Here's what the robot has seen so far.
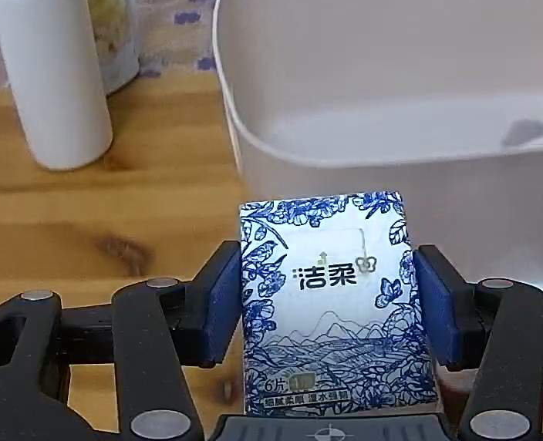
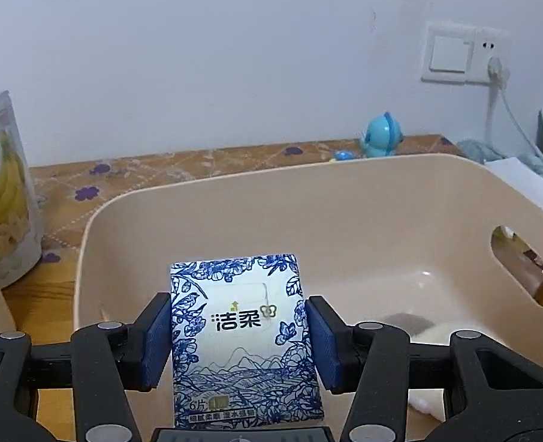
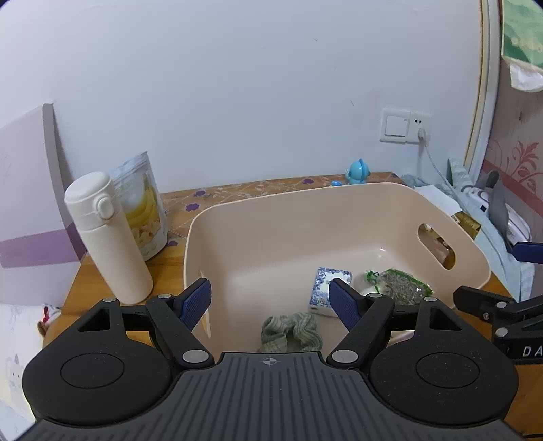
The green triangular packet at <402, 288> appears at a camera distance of 0.23 metres.
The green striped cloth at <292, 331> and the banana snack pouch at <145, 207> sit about 0.28 metres from each other.
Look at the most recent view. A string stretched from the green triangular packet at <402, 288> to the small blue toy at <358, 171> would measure 0.34 metres.
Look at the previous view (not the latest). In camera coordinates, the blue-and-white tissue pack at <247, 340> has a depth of 0.13 metres.
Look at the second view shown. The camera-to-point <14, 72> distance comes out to 0.45 metres.
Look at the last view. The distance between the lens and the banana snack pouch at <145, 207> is 0.36 metres.
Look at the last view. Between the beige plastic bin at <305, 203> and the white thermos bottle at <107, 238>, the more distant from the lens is the beige plastic bin.
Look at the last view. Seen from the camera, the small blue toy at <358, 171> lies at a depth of 0.52 metres.
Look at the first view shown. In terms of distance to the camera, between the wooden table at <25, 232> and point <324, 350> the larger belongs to the wooden table at <25, 232>.
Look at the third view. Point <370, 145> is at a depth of 0.59 metres.
